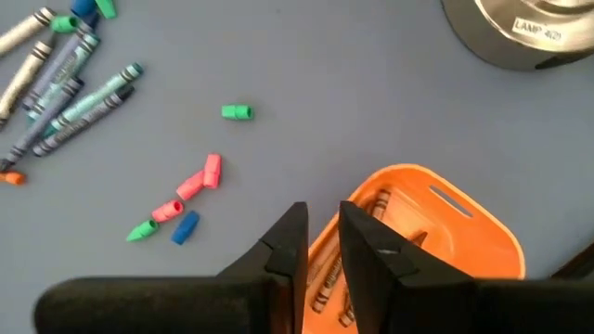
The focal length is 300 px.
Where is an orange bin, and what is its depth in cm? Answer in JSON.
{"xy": [432, 212], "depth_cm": 21.7}
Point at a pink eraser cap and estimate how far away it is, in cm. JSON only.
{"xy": [192, 185], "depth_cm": 22.4}
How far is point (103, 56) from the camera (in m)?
0.23
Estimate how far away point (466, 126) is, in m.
0.23
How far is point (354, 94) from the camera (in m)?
0.23
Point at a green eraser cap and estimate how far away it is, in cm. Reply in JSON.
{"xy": [147, 227], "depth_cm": 22.3}
